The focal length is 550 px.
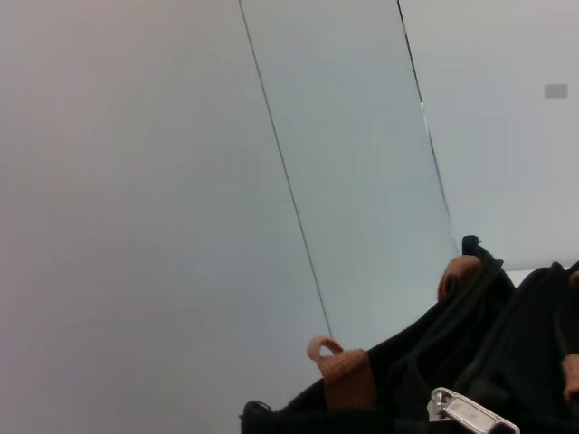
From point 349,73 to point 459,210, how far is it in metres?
0.33

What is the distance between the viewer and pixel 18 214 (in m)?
0.42

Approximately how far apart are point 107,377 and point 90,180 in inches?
6.42

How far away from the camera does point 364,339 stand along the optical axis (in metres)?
0.75

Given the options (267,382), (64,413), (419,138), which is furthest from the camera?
(419,138)

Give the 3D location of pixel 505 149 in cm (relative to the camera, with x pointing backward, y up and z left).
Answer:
(-88.4, 11.1, -35.2)

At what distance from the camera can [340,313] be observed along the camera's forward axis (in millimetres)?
715

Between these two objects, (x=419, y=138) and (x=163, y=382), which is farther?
(x=419, y=138)

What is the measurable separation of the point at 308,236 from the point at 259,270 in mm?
100

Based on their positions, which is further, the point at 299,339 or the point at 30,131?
the point at 299,339

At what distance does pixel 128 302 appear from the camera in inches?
18.86

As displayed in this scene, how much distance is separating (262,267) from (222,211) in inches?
3.29

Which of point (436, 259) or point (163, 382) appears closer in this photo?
point (163, 382)

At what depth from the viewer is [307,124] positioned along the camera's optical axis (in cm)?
69.9

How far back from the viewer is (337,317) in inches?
27.99

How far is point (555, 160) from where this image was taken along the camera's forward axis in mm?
843

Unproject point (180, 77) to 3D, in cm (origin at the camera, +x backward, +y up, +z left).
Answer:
(-54.7, 14.1, 10.2)

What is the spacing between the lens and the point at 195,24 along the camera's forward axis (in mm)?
569

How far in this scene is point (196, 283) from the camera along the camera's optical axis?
537 mm

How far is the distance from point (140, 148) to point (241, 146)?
0.13 m

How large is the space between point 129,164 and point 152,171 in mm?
24

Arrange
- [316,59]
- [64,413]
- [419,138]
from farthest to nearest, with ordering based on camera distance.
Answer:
[419,138] > [316,59] > [64,413]

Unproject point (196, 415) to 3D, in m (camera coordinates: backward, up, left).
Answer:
(-0.506, -0.179, 0.079)
